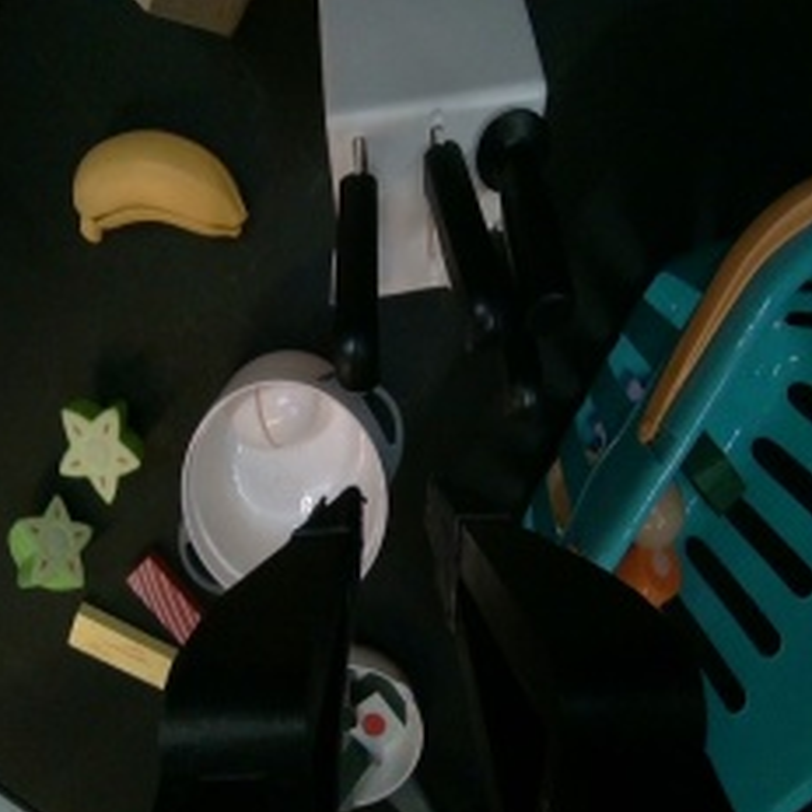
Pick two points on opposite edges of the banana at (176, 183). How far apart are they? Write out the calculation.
Physical span ≈ 8.0 cm
Edge pixels: (74, 186), (232, 182)
Span in the image = √((232 − 74)² + (186 − 182)²) = 158 px
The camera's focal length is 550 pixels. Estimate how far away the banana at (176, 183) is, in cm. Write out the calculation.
Depth = focal length × physical span ÷ span in the image = 550 × 8.0 ÷ 158 = 27.8 cm
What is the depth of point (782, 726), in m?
0.308
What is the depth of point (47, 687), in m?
0.427
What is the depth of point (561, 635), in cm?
7.8
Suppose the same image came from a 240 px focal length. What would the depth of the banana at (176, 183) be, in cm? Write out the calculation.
Depth = focal length × physical span ÷ span in the image = 240 × 8.0 ÷ 158 = 12.2 cm
